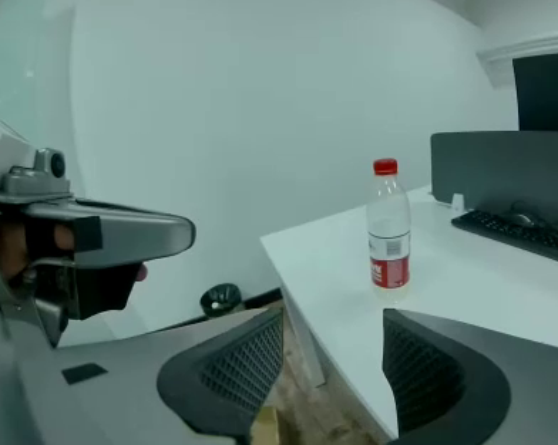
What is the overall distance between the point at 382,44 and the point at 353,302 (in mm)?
1924

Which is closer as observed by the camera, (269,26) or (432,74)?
(269,26)

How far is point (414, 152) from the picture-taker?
1.566 metres

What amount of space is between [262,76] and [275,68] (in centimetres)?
9.7

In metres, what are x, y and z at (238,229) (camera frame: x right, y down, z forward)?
(-0.250, 0.044, 1.362)

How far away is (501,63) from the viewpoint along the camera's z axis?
1.403 meters

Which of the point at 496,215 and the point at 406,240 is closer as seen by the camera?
the point at 406,240

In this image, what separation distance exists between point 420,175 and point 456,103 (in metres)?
1.047

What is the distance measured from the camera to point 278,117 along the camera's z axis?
1243 mm

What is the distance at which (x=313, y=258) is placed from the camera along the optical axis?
0.517 metres

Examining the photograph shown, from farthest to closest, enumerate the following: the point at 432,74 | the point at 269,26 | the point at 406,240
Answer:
the point at 432,74 > the point at 269,26 > the point at 406,240

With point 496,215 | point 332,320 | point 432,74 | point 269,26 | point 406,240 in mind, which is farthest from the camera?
point 432,74

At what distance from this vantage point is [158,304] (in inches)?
52.55

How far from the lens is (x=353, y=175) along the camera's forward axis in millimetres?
1473

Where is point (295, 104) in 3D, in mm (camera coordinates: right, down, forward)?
(74, -741, 1246)

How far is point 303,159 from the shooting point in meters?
1.355

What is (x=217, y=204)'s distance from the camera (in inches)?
50.77

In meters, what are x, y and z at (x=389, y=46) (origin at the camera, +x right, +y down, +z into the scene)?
(0.817, -1.463, 1.262)

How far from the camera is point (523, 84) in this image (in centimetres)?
26.5

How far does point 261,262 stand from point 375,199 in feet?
4.112

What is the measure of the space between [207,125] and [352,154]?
97.2 centimetres

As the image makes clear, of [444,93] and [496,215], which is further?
[444,93]

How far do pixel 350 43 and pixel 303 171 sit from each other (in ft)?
3.407
